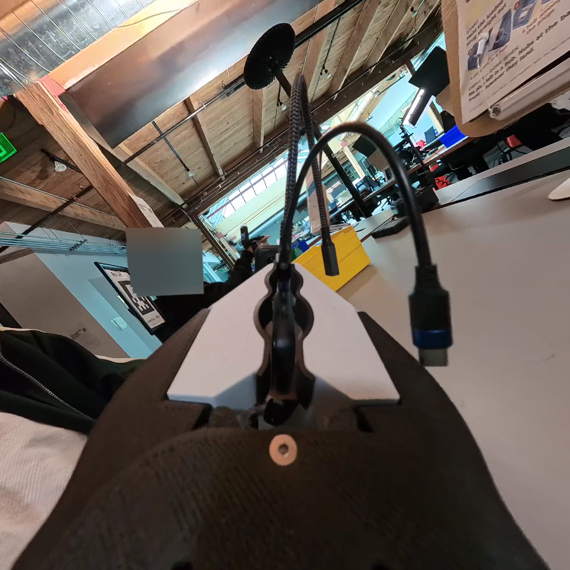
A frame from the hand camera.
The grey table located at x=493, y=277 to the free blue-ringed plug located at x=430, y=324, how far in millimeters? 254 mm
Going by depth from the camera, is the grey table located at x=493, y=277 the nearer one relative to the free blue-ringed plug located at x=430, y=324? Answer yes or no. No
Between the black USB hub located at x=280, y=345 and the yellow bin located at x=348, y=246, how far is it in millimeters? 474 mm
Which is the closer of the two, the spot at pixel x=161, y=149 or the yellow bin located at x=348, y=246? The yellow bin located at x=348, y=246
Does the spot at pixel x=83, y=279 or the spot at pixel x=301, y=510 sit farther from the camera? The spot at pixel x=83, y=279
